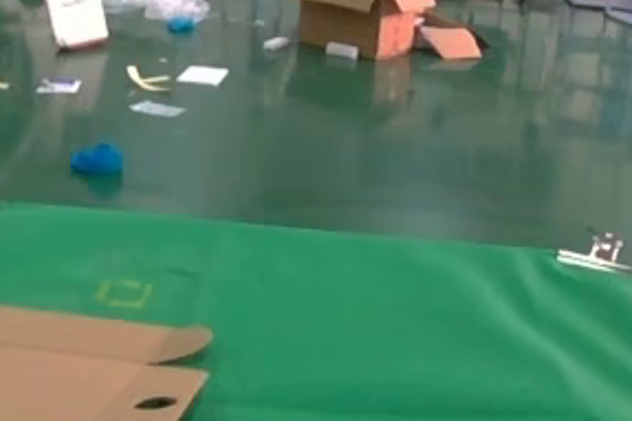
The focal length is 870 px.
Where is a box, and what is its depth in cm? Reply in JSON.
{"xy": [346, 9], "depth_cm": 445.1}
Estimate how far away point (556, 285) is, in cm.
73.3
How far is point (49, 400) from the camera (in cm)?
50.2
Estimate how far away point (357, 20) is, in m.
4.429
